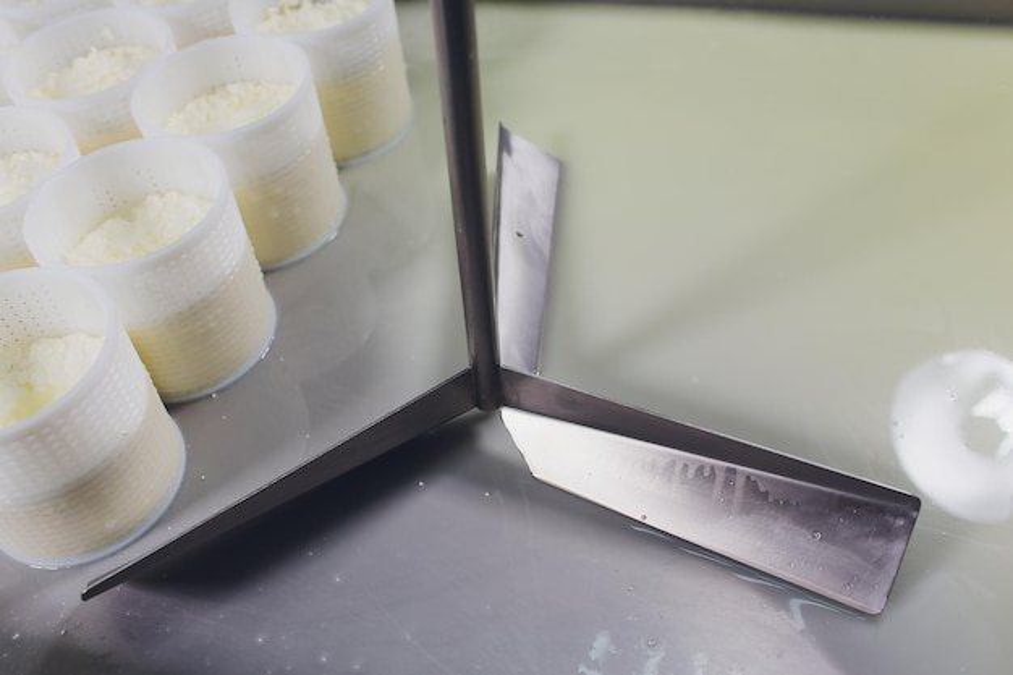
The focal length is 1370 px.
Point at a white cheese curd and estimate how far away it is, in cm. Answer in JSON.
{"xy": [139, 229], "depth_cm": 74.1}
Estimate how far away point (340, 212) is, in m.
0.86
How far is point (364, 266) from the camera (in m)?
0.83
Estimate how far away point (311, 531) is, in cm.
69.7
